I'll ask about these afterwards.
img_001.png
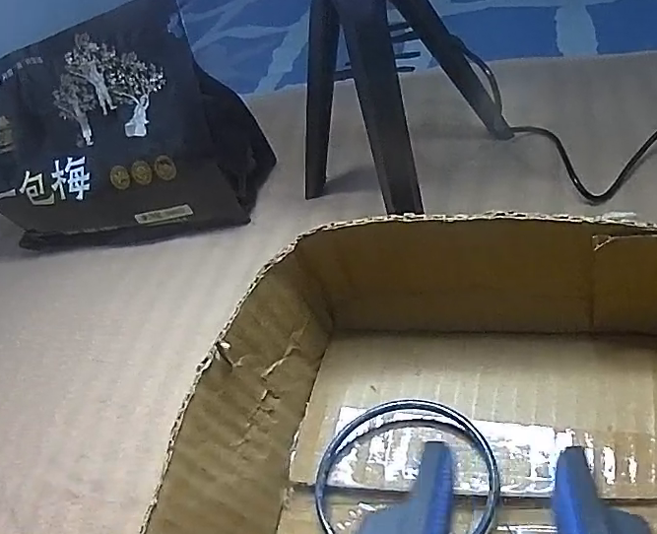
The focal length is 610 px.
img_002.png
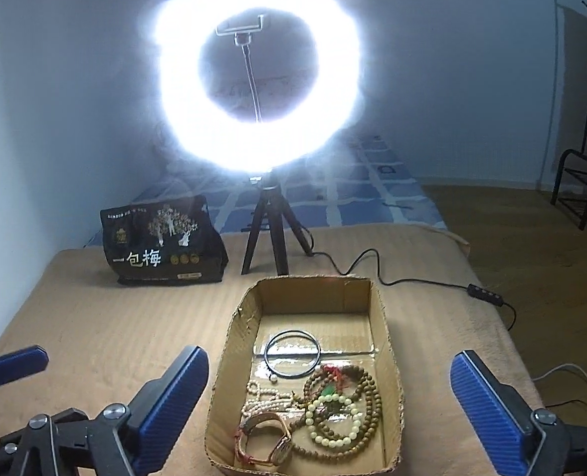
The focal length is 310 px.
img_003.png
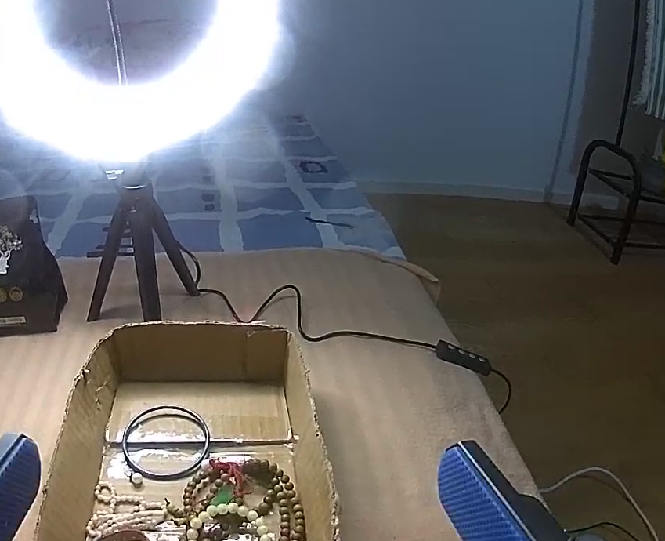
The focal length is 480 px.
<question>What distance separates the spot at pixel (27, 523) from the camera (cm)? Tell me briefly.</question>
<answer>About 26.4 centimetres.</answer>
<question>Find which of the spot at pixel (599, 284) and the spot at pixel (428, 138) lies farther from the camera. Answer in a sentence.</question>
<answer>That would be the spot at pixel (428, 138).</answer>
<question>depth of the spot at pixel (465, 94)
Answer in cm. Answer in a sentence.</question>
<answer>It's 176.7 centimetres away.</answer>
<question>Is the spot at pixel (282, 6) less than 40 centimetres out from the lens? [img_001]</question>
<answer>No.</answer>
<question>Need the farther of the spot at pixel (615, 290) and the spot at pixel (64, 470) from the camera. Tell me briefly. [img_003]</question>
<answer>Probably the spot at pixel (615, 290).</answer>
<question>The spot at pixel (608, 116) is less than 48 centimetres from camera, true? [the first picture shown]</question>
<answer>Yes.</answer>
